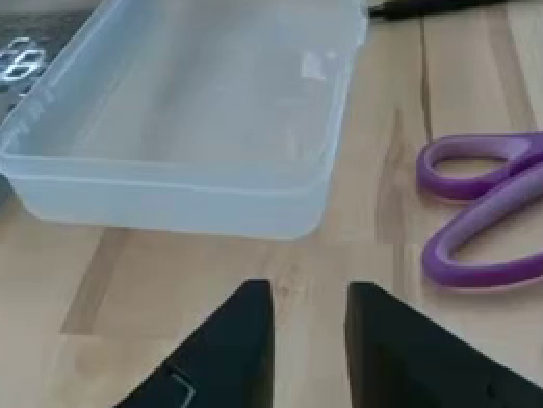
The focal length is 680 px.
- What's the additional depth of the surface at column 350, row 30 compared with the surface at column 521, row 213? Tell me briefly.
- 0.099 m.
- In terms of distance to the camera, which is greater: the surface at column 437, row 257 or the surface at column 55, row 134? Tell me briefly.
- the surface at column 55, row 134
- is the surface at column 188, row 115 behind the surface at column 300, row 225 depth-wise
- Yep.
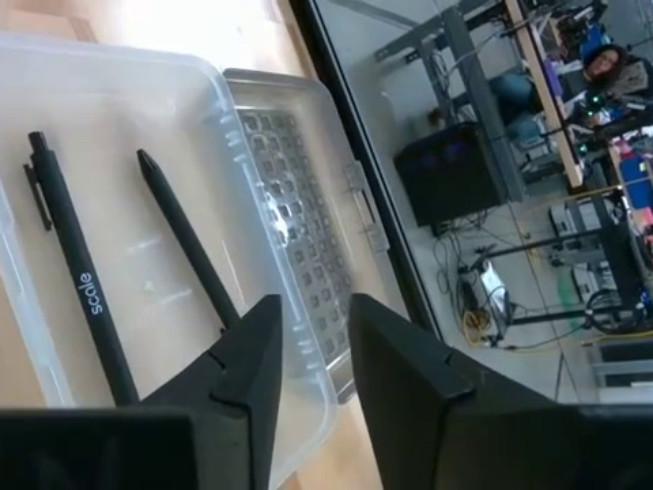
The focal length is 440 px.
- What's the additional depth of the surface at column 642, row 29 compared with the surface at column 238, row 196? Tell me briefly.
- 3.026 m.
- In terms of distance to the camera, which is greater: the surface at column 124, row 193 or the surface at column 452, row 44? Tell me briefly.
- the surface at column 452, row 44
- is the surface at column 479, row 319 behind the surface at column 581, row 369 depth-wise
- Nope.
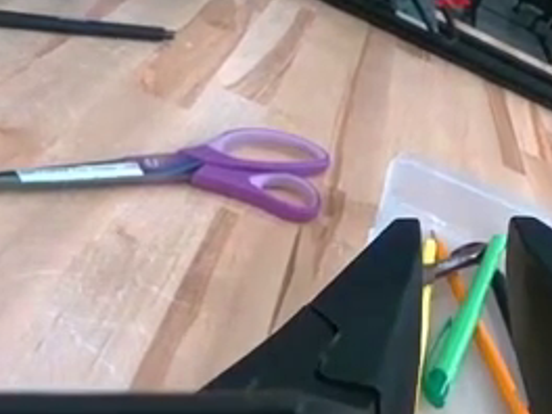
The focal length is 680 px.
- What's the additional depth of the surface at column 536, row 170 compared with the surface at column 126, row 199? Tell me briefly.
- 0.224 m.
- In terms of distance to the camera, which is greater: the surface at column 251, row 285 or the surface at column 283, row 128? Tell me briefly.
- the surface at column 283, row 128
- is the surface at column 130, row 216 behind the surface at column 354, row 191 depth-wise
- Nope.
